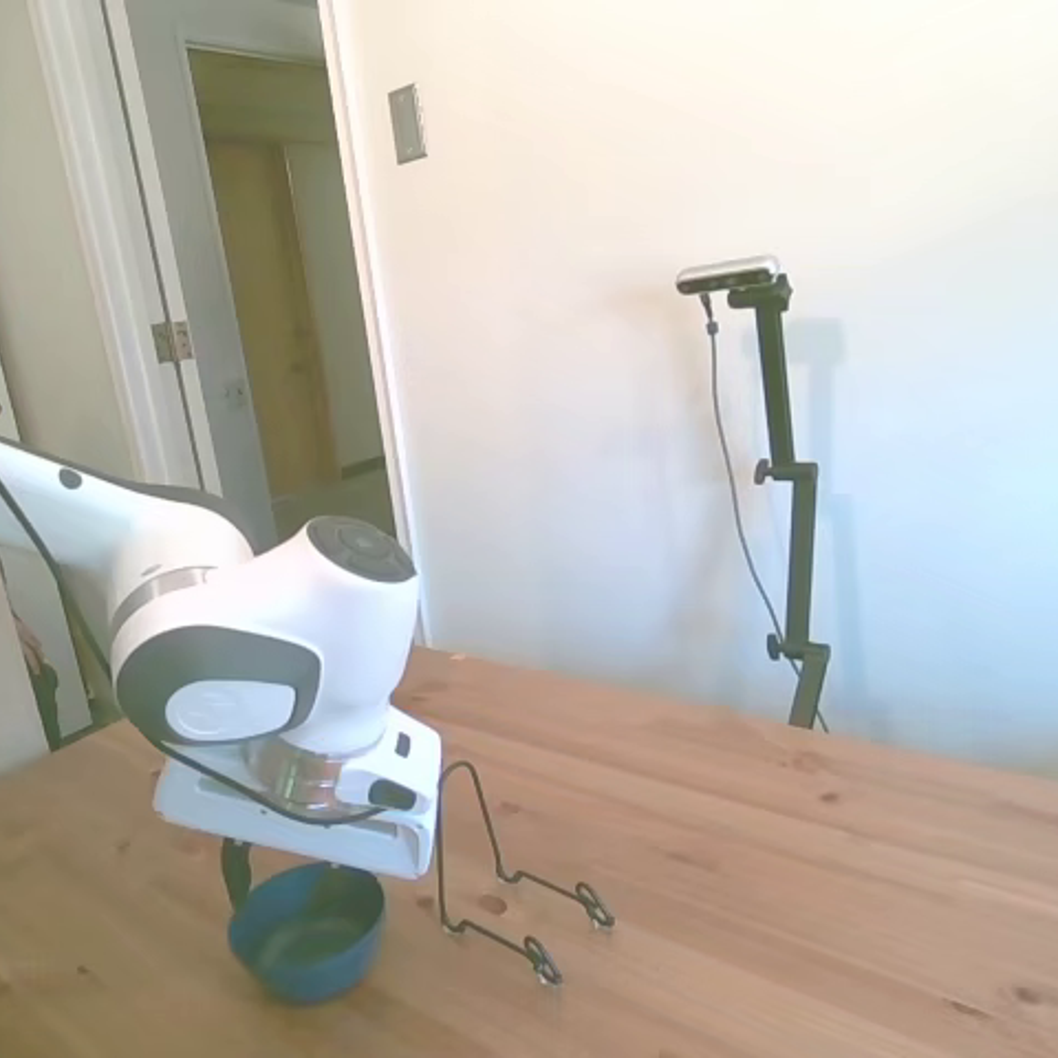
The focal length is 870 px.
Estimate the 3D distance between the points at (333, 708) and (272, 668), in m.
0.066
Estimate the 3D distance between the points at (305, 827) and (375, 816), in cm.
5.1
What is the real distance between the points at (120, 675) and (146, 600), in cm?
4.2
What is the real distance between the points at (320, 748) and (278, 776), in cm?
4.0
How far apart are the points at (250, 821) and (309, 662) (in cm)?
18.3
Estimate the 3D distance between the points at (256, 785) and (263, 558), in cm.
18.6
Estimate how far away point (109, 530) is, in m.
0.532
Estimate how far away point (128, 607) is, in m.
0.481
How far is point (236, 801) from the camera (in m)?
0.592
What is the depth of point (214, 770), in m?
0.580
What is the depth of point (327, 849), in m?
0.605
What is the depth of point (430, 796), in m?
0.561
